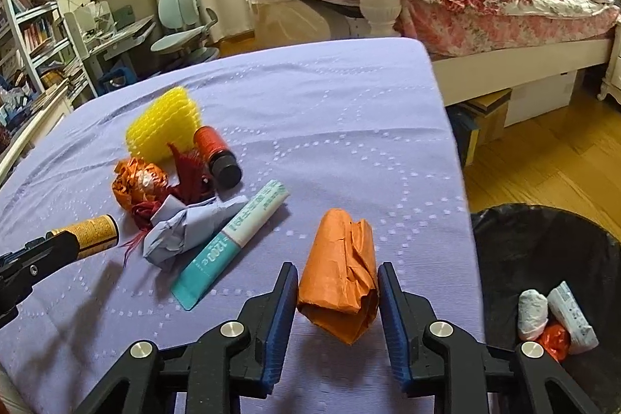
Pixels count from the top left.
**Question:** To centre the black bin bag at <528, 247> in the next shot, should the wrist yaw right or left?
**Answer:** right

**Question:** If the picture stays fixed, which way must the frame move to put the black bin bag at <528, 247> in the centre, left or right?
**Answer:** right

